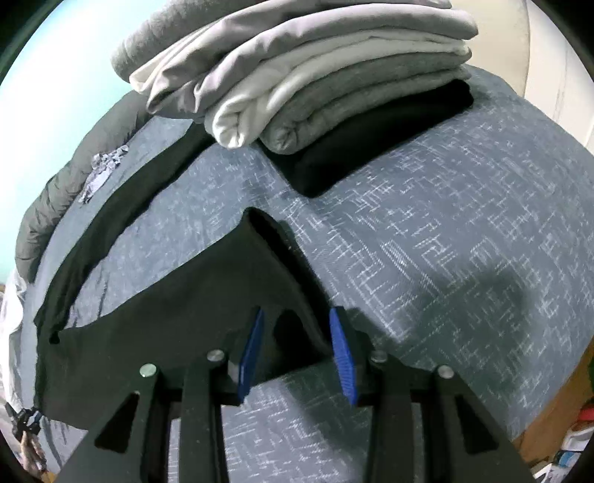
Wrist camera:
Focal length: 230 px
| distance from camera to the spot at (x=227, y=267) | 6.8 in |
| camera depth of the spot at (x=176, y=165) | 11.8 in |
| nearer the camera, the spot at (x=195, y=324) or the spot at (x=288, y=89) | The spot at (x=288, y=89) |
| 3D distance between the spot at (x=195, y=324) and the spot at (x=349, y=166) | 6.8 in |
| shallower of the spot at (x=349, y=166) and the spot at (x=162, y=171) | The spot at (x=349, y=166) |
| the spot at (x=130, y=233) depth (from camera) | 11.5 in |
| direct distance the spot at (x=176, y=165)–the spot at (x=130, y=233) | 5.1 in |
